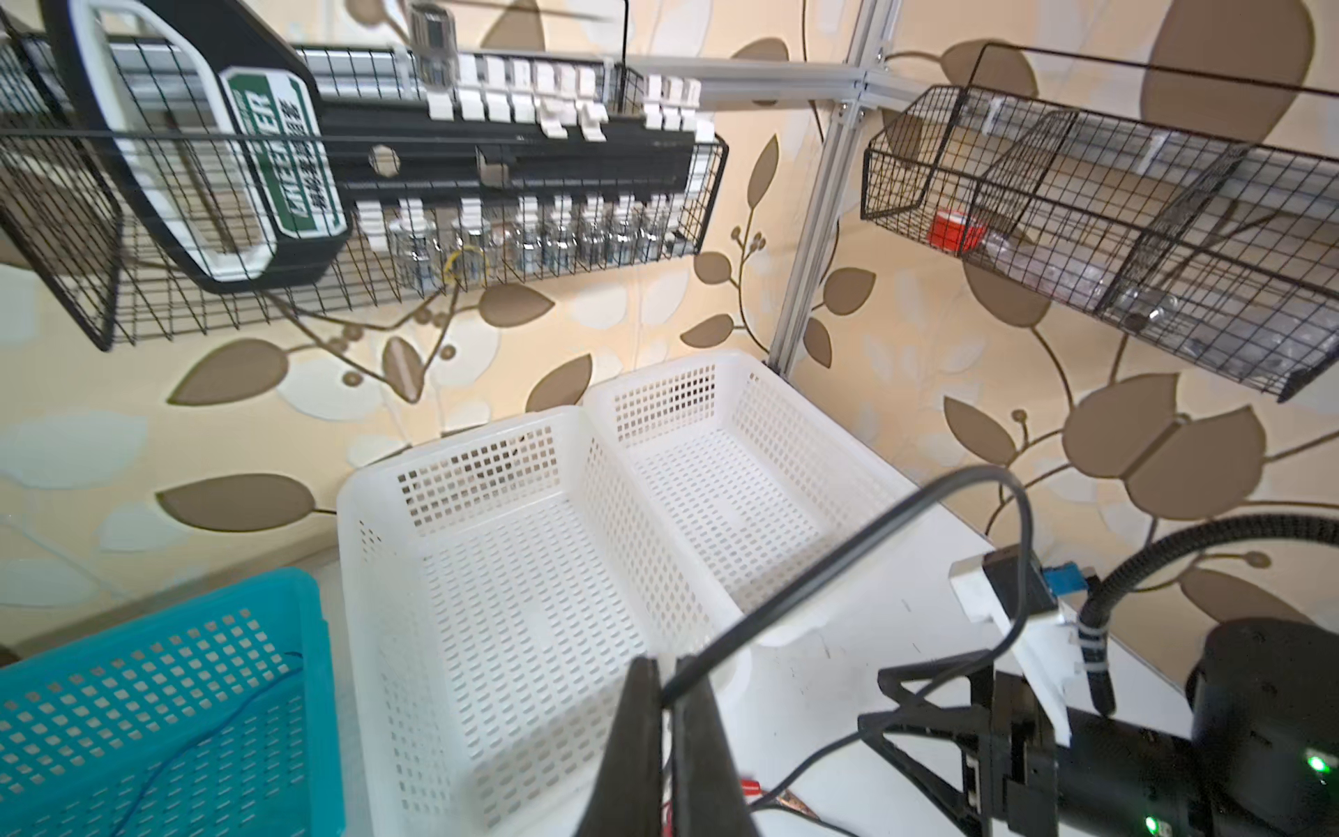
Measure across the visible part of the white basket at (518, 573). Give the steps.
Actual size ≈ 28.4 cm
Opposite edges: (350, 646), (722, 595)
Apparent size = √((722 - 350)² + (646 - 595)²) = 375 px
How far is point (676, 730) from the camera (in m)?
0.073
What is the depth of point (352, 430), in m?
0.476
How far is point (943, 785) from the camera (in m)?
0.273
